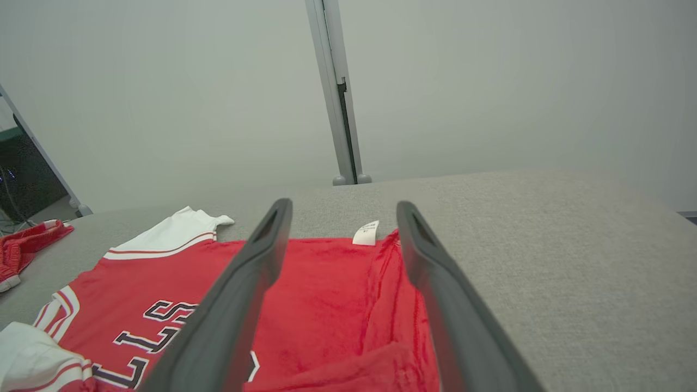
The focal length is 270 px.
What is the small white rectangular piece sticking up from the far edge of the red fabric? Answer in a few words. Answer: A fabric tag or label
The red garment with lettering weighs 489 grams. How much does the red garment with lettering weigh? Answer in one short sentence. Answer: It weighs 489 grams.
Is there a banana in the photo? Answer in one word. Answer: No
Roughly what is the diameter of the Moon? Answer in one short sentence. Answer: The Moon is about 3,475 kilometres across.
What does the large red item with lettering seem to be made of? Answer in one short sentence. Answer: It seems to be made of soft fabric.
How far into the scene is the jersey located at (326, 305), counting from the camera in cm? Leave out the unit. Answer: 24.0
